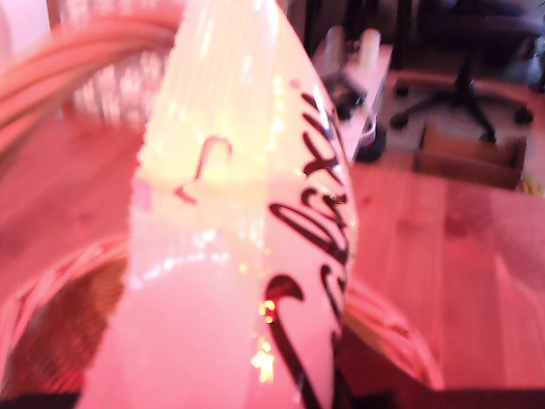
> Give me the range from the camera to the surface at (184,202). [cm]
7.8
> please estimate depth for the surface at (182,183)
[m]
0.079
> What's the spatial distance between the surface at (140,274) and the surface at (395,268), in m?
0.359
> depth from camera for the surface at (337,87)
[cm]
141.7
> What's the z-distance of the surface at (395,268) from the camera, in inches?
15.7
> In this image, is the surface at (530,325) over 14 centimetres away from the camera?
yep
